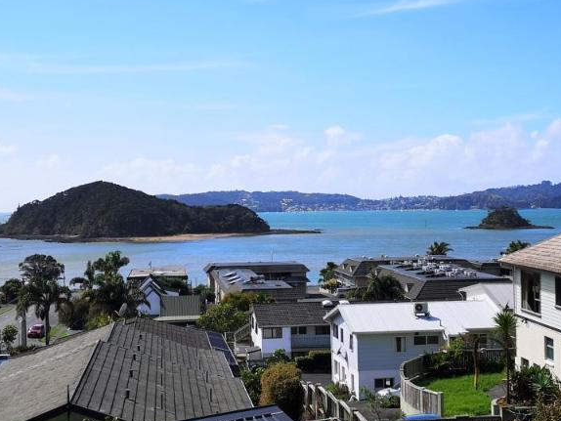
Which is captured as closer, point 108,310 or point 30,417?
point 30,417

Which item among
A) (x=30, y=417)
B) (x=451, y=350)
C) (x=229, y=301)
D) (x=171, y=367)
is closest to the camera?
(x=30, y=417)

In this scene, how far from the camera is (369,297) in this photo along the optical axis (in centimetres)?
6457

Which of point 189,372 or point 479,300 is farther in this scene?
point 479,300

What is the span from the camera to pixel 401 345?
3863cm

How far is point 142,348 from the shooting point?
27846 mm

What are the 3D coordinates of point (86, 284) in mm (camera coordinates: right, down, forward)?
(-18198, 7032, 71503)

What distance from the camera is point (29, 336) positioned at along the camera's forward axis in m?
72.2

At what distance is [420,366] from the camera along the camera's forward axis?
36.3m

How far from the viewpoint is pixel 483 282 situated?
54785mm

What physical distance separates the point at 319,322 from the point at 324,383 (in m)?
8.21

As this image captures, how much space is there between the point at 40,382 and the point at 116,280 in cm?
4299

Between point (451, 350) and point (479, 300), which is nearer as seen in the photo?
point (451, 350)

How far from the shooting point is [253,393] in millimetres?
36953

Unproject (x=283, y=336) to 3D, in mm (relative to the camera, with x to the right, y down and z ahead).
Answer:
(273, 9193, 54855)

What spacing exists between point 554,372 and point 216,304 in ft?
172

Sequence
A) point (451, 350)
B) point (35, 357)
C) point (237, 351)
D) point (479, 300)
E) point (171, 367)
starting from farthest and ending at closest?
point (237, 351), point (479, 300), point (451, 350), point (35, 357), point (171, 367)

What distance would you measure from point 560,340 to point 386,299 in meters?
35.4

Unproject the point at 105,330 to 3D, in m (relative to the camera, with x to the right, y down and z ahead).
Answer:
(-7.08, 4.89, 30.76)

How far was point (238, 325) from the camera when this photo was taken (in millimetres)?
63331

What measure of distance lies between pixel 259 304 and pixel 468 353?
28909 millimetres

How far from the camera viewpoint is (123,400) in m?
19.2

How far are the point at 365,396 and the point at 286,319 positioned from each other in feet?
62.4
